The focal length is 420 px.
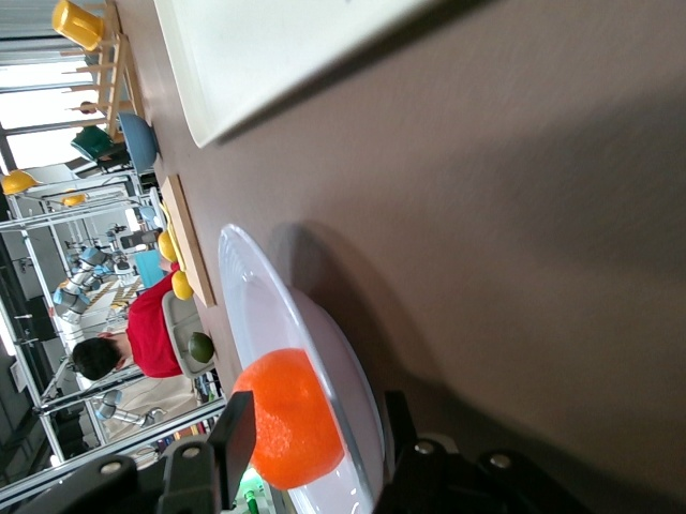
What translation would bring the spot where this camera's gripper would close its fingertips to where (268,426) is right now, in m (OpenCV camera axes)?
(-0.028, 0.024, 0.042)

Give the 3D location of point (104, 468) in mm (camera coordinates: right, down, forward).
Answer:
(-61, 53, 104)

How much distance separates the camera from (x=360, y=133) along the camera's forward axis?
0.474 feet

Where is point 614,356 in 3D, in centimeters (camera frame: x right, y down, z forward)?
(5.4, 2.0, 8.3)

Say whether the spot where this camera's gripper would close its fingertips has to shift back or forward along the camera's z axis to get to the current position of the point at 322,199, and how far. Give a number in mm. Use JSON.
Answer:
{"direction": "forward", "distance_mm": 25}

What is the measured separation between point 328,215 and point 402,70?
0.272 ft

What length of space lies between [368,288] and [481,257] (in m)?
0.07

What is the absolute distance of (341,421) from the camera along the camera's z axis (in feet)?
0.46

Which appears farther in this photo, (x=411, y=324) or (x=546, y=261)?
(x=411, y=324)

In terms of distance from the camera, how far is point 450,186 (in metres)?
0.11

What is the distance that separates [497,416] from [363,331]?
0.254 ft

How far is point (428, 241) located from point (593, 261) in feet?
0.17

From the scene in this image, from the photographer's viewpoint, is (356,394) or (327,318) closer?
(356,394)

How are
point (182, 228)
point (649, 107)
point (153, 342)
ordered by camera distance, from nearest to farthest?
point (649, 107) < point (182, 228) < point (153, 342)

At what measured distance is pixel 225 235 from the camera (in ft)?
0.77

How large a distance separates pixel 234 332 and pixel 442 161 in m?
0.25

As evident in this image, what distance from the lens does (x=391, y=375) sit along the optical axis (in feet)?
0.57

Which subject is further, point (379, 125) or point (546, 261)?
point (379, 125)

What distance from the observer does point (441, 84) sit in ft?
0.34

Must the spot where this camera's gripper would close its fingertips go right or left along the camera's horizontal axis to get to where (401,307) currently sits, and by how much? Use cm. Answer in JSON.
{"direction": "right", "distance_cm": 3.1}

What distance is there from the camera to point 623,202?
7.3cm

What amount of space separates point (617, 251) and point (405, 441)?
7.8cm

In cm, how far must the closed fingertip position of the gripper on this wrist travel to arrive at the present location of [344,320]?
5.1

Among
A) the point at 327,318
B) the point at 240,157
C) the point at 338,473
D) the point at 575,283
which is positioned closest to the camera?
the point at 575,283

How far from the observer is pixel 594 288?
0.08 m

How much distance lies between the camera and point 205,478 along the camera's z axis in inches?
3.93

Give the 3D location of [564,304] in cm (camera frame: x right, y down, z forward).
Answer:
(4.8, 1.0, 9.0)
